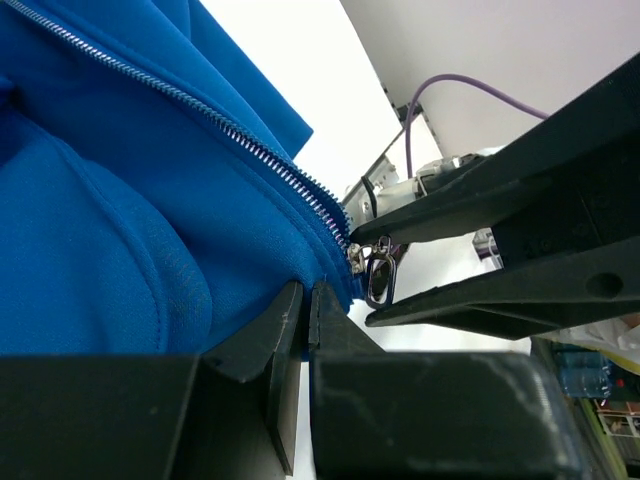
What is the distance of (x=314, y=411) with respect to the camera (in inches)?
1.27

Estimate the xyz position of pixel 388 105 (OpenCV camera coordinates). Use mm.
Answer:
(108, -231, 643)

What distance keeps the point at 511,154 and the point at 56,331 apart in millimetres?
217

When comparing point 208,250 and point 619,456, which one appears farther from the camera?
point 619,456

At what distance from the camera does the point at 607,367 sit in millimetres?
4084

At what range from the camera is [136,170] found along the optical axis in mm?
196

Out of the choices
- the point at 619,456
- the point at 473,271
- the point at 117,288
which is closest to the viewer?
the point at 117,288

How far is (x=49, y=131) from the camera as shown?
0.209m

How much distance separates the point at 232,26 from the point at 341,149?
7.49 inches

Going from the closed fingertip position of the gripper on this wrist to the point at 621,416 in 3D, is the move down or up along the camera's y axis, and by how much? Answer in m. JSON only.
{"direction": "down", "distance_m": 1.990}

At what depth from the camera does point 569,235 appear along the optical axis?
5.76 inches

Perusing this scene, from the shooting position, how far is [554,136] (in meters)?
0.142

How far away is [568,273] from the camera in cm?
13.6

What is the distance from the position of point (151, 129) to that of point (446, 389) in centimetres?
19.1

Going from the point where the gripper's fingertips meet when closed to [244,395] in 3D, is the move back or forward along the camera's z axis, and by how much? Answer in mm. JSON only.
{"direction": "back", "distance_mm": 101}

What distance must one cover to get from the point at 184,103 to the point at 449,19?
0.598 meters

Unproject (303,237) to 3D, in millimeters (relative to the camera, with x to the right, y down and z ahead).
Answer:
(-8, -3, 164)

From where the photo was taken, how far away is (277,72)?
448 mm

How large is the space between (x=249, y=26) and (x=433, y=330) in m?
0.478

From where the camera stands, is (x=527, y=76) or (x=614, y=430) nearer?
(x=527, y=76)

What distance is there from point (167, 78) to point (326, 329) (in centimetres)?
13.8

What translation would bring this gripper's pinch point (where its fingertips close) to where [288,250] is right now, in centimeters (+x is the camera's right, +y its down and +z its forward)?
(-0.8, -1.4, 1.1)

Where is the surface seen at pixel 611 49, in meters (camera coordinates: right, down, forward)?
(0.417, -0.283, 0.558)

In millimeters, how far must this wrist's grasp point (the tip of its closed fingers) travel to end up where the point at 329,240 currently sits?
25

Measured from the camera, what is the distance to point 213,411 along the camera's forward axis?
0.042m

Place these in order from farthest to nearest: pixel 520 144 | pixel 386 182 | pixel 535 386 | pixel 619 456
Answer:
pixel 619 456, pixel 386 182, pixel 520 144, pixel 535 386

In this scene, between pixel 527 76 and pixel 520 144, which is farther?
pixel 527 76
